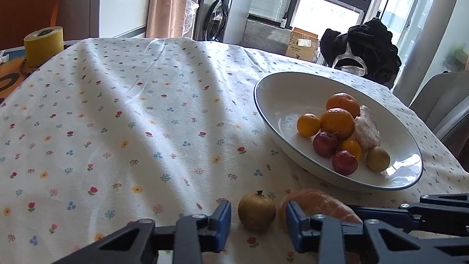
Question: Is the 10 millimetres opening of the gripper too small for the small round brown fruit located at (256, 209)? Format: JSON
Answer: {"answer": true}

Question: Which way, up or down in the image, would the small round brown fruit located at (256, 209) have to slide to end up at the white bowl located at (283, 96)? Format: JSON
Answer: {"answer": "up"}

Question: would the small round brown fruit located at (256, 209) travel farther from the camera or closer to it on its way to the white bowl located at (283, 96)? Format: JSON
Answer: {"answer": "farther"}

